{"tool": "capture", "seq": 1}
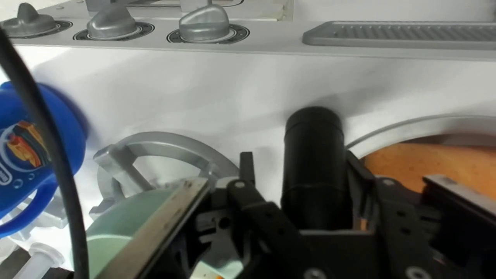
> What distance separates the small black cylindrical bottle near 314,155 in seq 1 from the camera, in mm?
Approx. 142 mm.
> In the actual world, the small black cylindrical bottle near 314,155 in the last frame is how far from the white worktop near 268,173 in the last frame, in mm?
Approx. 67 mm.
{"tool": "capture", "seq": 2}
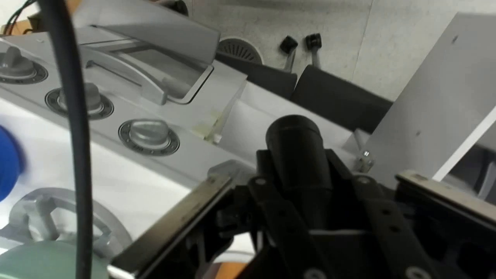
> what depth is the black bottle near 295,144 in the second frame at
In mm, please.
Approx. 153 mm.
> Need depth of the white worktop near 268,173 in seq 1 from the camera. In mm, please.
Approx. 204 mm.
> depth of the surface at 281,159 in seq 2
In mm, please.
Approx. 148 mm.
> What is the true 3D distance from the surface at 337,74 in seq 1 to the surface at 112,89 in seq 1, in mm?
Approx. 143 mm.
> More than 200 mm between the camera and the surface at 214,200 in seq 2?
No.
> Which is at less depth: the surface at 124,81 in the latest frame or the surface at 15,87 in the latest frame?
The surface at 15,87 in the latest frame.
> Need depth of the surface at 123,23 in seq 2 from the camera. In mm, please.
Approx. 434 mm.
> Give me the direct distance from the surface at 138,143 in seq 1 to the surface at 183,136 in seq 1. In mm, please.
Approx. 32 mm.
